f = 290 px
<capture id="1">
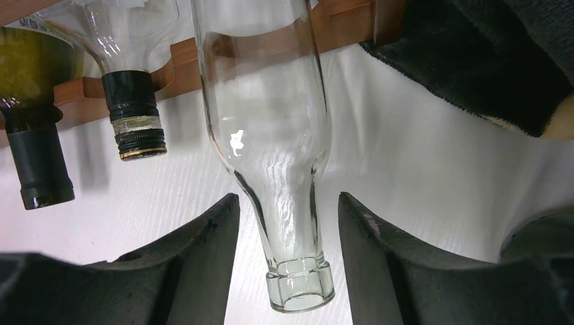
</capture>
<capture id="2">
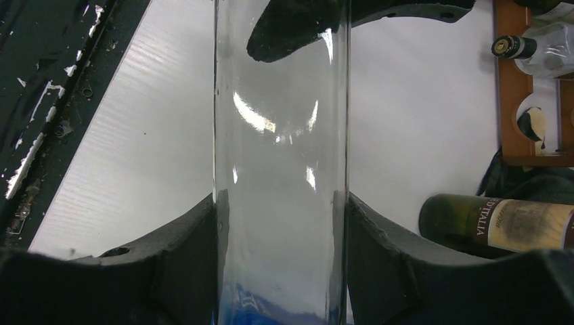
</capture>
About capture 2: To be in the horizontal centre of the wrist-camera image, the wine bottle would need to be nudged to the left.
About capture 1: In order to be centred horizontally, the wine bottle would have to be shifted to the right.
